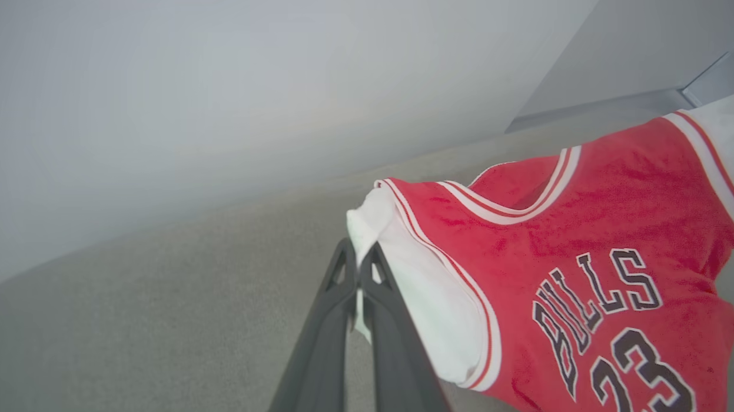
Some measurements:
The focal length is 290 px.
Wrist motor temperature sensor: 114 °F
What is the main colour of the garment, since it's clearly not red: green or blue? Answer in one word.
Red
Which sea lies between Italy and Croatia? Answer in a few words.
The Adriatic Sea
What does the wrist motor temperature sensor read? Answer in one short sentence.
The wrist motor temperature sensor reads 114 °F.
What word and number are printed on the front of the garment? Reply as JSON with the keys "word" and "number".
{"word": "BULLS", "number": "23"}
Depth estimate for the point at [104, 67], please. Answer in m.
0.268 m
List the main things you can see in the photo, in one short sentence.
I can see a sports jersey with white sleeves, dark gripper fingers, a flat greyish surface and pale walls.
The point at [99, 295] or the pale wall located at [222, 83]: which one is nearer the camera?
the point at [99, 295]
